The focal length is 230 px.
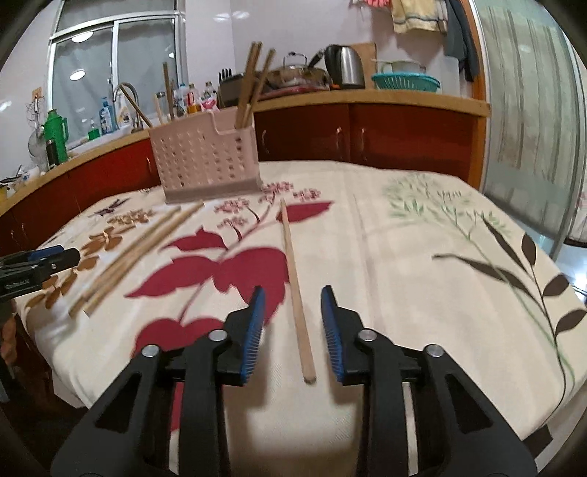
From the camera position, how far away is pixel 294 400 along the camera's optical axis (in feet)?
0.30

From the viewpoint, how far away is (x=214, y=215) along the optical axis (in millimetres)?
299

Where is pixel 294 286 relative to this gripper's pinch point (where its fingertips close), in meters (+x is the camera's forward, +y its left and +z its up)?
(0.033, 0.001, 0.000)

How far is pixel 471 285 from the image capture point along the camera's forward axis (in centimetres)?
14.0

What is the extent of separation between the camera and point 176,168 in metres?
0.33

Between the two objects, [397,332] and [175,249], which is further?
[175,249]

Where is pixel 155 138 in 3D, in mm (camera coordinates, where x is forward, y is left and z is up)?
(306, 236, 166)

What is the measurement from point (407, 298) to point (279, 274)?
101 mm

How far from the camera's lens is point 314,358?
0.11 metres

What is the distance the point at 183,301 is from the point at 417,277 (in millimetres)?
187

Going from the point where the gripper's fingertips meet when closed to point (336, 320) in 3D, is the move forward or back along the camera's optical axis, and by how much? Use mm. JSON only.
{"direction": "back", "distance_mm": 38}

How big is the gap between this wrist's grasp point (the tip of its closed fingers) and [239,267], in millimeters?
81

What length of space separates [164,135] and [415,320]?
1.343 ft

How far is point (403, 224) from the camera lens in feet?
0.77

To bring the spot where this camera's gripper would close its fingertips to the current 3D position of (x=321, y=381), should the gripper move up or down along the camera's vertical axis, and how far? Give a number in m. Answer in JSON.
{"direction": "down", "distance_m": 0.040}

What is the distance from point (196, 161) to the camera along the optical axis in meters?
0.33

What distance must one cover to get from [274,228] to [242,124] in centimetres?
17.4

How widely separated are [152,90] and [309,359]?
191.1 cm

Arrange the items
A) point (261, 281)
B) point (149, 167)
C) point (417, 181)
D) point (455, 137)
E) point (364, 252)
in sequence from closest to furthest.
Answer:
point (261, 281)
point (364, 252)
point (417, 181)
point (455, 137)
point (149, 167)

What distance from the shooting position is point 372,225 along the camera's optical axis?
0.780 ft

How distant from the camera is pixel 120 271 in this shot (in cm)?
19.4

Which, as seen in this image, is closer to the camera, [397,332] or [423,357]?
[423,357]

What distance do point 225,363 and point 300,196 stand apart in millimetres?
281

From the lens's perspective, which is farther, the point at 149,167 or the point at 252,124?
the point at 149,167

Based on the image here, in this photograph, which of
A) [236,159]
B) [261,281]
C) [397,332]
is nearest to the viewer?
[397,332]

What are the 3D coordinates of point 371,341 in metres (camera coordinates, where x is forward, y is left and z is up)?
(0.074, -0.028, -0.039)

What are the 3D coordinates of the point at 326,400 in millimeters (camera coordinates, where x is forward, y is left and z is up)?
(90, -16, -82)
